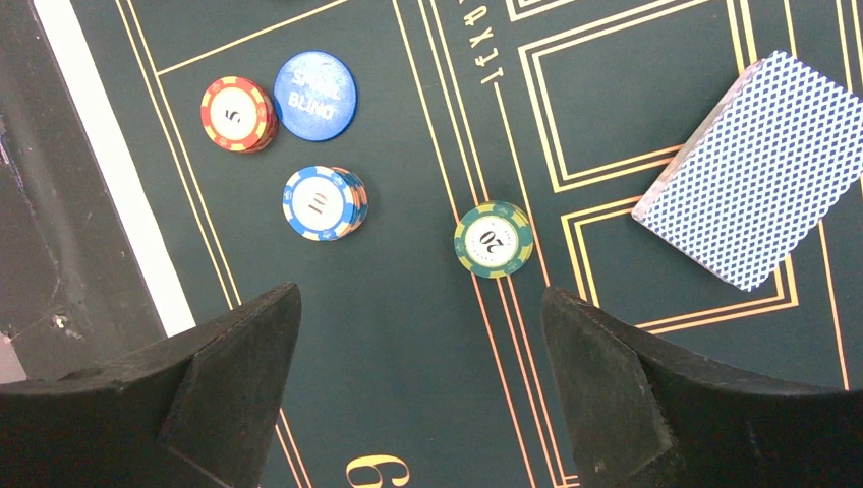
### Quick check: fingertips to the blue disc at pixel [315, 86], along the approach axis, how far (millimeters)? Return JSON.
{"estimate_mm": 142}

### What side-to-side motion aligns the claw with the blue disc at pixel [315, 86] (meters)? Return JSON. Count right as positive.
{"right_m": -0.059}

